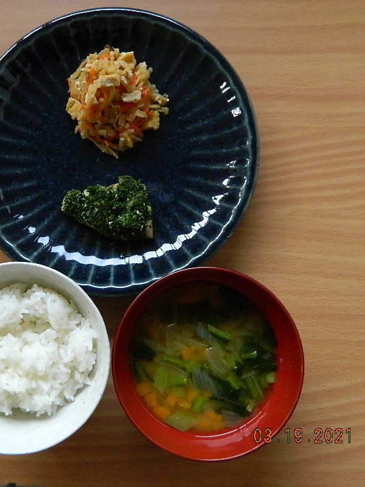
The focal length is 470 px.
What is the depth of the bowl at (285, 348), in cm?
32.2
